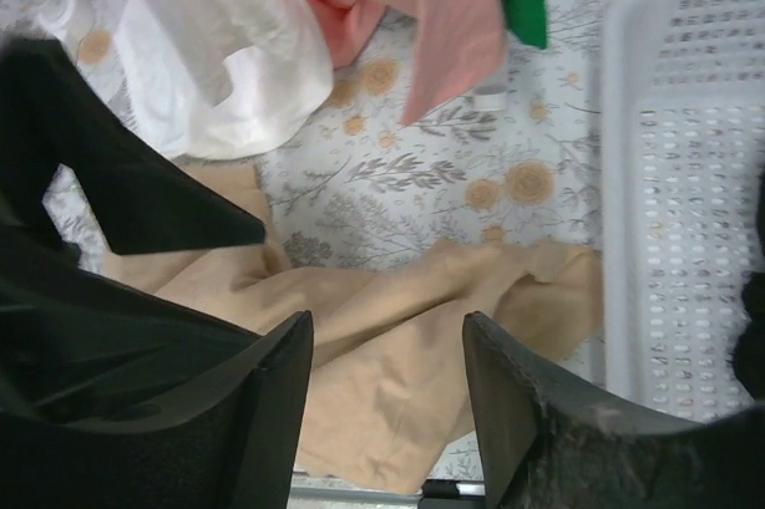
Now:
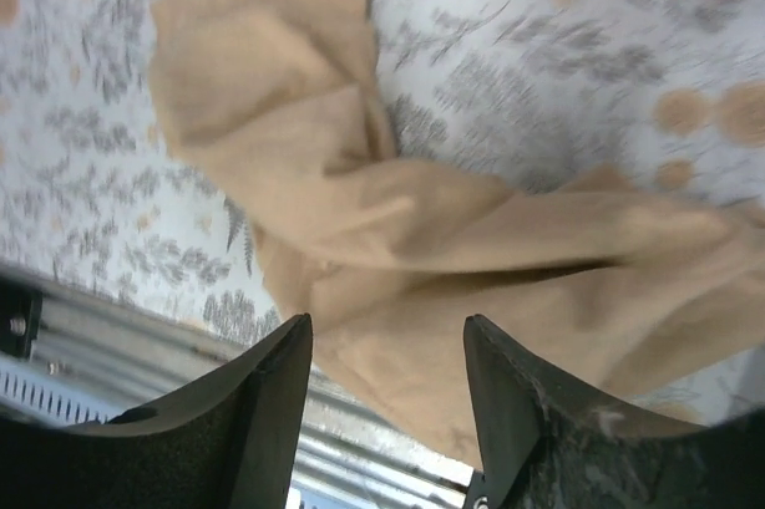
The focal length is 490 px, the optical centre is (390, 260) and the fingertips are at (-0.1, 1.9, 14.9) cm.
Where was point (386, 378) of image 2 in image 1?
[307, 430]
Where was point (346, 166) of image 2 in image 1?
[248, 282]
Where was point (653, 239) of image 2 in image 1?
[462, 274]
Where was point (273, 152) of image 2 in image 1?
[196, 287]
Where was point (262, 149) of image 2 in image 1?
[188, 288]
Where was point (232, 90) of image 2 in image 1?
[163, 257]
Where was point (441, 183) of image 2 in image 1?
[323, 279]
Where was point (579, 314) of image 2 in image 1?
[427, 338]
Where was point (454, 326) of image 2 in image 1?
[347, 373]
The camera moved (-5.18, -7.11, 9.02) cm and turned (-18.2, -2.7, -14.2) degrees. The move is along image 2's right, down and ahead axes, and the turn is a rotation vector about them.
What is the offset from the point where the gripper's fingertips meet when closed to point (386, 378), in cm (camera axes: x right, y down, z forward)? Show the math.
Match in image 1: (307, 430)
Lens distortion: small
With the camera's turn undone = (307, 430) rotated by (18.2, 2.7, 14.2) degrees = (316, 248)
Shift in y = 248 − 378 = -130 px
Pixels from centre = 248 − 260 = -12 px
Depth = (focal length × move down − pixels from centre × move ahead) ÷ shift = (490 × (-7.11) − (-12) × 9.02) ÷ (-130) = (-3483.9 − (-108.24)) ÷ (-130) = -3375.66 ÷ (-130) = 26.0 cm
Right of the camera = (x − centre x) × depth ÷ focal length = (386 − 390) × 26.0 ÷ 490 = -0.2 cm
Down from the camera = (y − centre y) × depth ÷ focal length = (378 − 260) × 26.0 ÷ 490 = 6.3 cm
Offset = (right, down, depth) − fingertips = (-0.2, 6.3, 26.0) − (-0.1, 1.9, 14.9) = (-0.1, 4.4, 11.1) cm
Would closing now pinch that exact spot? no
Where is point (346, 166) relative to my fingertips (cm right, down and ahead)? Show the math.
Match in image 1: (248, 282)
Lens distortion: small
With the camera's turn undone = (248, 282) rotated by (18.2, 2.7, 14.2) degrees = (285, 90)
Shift in y = 90 − 166 = -76 px
Pixels from centre = 90 − 260 = -170 px
Depth = (focal length × move down − pixels from centre × move ahead) ÷ shift = (490 × (-7.11) − (-170) × 9.02) ÷ (-76) = (-3483.9 − (-1533.4)) ÷ (-76) = -1950.5 ÷ (-76) = 25.7 cm
Right of the camera = (x − centre x) × depth ÷ focal length = (346 − 390) × 25.7 ÷ 490 = -2.3 cm
Down from the camera = (y − centre y) × depth ÷ focal length = (166 − 260) × 25.7 ÷ 490 = -4.9 cm
Offset = (right, down, depth) − fingertips = (-2.3, -4.9, 25.7) − (-0.1, 1.9, 14.9) = (-2.2, -6.8, 10.8) cm
Would closing now pinch that exact spot? no
